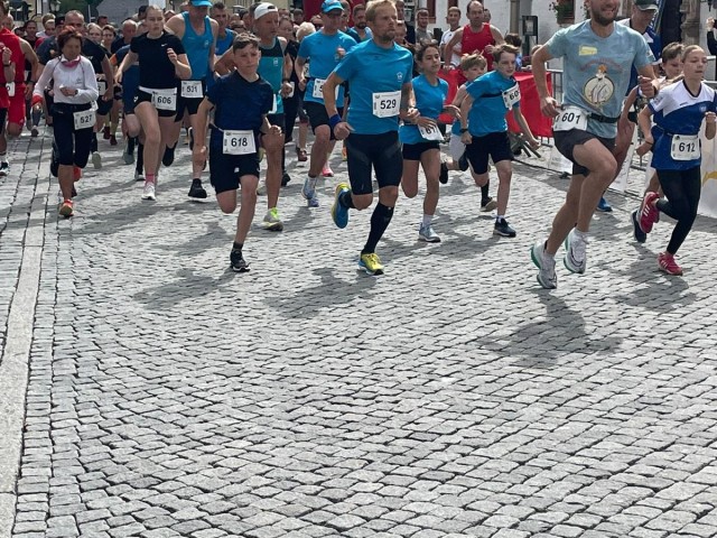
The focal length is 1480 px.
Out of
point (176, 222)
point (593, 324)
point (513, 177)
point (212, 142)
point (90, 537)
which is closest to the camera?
point (90, 537)

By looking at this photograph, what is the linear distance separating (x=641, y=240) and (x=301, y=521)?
6.91m

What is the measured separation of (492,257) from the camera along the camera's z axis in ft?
35.9

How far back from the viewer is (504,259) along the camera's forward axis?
10.8m

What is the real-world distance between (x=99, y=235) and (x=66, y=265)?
5.09 feet

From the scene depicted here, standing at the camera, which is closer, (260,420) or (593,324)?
(260,420)

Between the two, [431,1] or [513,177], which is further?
[431,1]

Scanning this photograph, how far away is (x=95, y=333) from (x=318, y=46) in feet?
23.2

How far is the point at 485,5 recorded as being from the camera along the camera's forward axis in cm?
5400

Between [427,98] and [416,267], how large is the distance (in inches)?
82.2

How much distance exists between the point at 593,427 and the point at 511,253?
197 inches

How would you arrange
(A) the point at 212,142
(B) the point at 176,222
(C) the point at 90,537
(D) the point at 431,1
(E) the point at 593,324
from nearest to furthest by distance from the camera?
(C) the point at 90,537 < (E) the point at 593,324 < (A) the point at 212,142 < (B) the point at 176,222 < (D) the point at 431,1

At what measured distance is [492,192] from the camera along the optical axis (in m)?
14.8

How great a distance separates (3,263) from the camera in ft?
35.0

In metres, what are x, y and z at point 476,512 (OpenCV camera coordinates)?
(0.41, 0.85, 5.12)

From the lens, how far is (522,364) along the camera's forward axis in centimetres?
738

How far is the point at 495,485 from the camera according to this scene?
542 cm

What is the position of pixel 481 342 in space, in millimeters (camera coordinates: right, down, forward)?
(660, 395, 7945)

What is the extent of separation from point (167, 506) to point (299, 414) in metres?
1.32

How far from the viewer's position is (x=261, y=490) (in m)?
5.45

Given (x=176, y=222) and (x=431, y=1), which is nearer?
(x=176, y=222)

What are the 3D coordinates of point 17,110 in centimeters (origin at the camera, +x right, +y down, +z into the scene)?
(-402, -187, 1742)

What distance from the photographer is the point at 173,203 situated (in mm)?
14367
